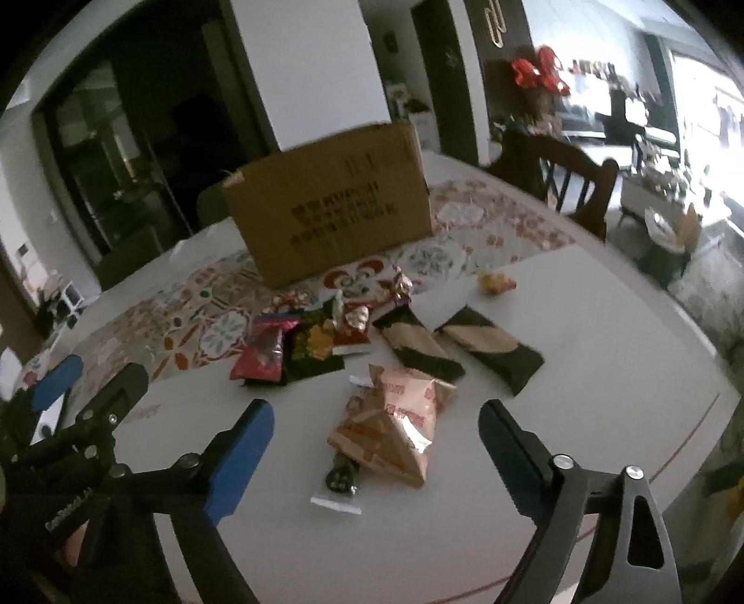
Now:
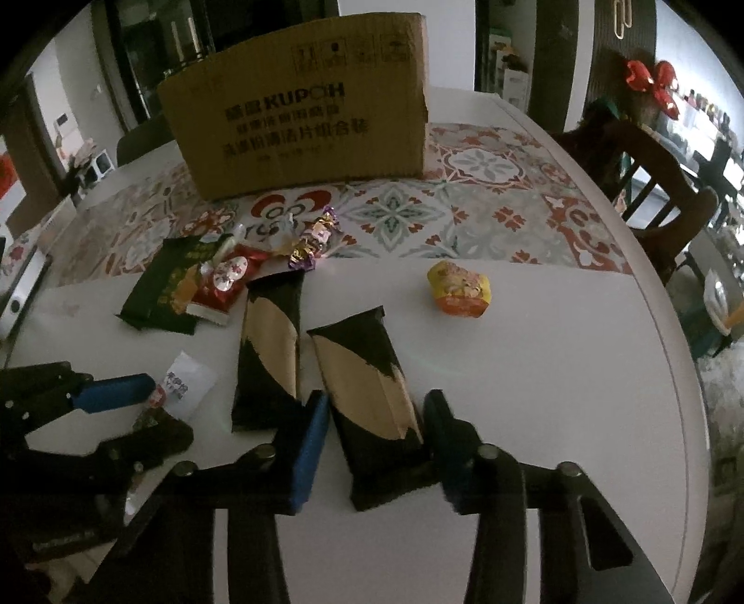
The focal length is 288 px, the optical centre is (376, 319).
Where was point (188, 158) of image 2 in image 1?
[256, 254]
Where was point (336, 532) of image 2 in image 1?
[515, 412]
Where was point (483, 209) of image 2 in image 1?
[478, 241]
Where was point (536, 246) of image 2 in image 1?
[518, 250]
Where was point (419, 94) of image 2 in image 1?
[423, 180]
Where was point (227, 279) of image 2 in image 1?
[361, 321]
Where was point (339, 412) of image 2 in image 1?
[481, 352]
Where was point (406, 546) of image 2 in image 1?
[549, 400]
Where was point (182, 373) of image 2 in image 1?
[365, 383]
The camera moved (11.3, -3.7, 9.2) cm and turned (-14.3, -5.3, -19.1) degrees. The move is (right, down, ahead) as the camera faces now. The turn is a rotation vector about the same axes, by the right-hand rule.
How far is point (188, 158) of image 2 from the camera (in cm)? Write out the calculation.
Same point in image 1: (256, 254)
Lens distortion: too large to triangulate
Depth ≈ 20.1 cm
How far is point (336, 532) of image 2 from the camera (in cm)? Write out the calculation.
Same point in image 1: (515, 412)
Lens distortion: too large to triangulate
Depth ≈ 9.7 cm
